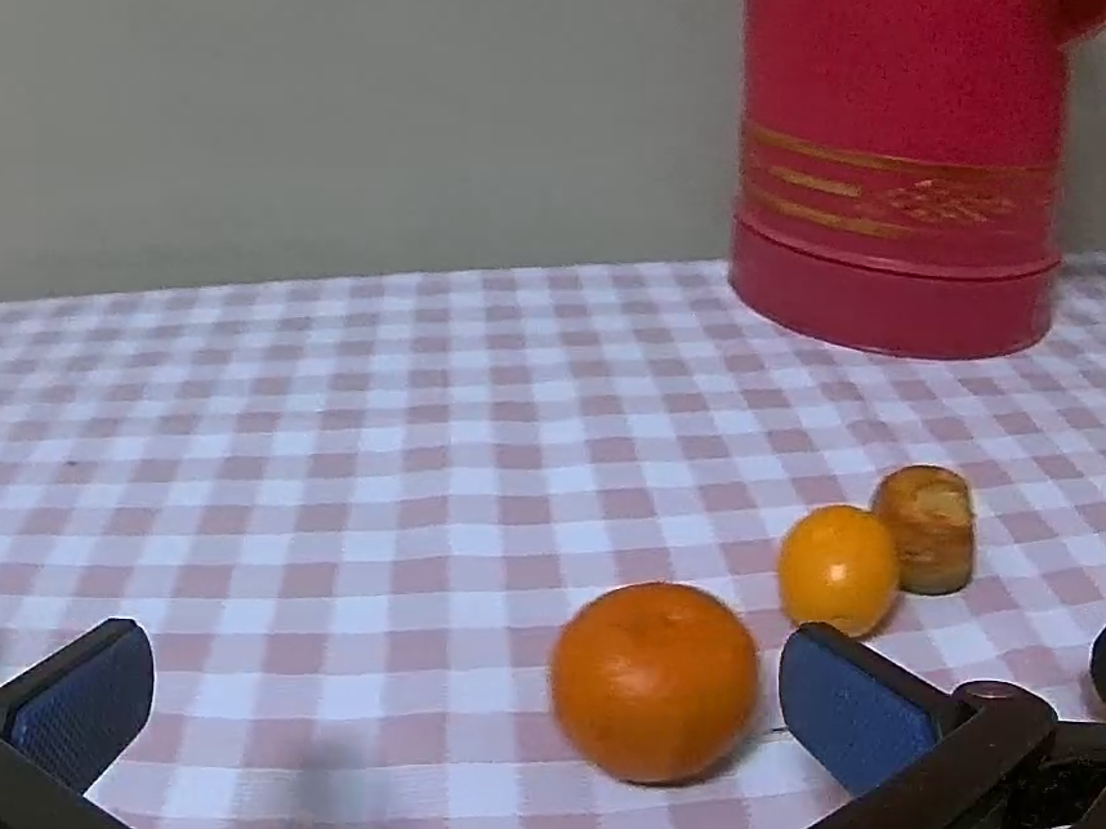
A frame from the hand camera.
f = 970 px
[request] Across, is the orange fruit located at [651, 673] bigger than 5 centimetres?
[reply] No
